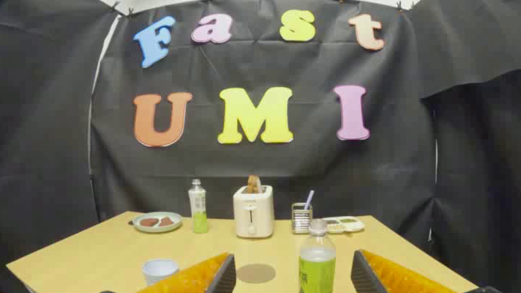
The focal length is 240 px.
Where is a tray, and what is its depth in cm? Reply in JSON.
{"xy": [345, 225], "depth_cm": 81.3}
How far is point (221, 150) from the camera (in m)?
1.05
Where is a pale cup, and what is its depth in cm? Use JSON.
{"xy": [159, 270], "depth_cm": 32.7}
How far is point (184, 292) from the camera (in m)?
0.09
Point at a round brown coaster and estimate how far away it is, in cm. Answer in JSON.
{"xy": [257, 272], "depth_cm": 51.0}
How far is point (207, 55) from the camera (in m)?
1.04
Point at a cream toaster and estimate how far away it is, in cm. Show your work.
Location: (253, 210)
Opposite edges: (234, 212), (273, 211)
Span in pixels = sqrt((273 - 234)^2 + (212 - 211)^2) = 39 px
Real span: about 13.2 cm
Depth = focal length * real span / span in pixels = 240 * 13.2 / 39 = 81.2 cm
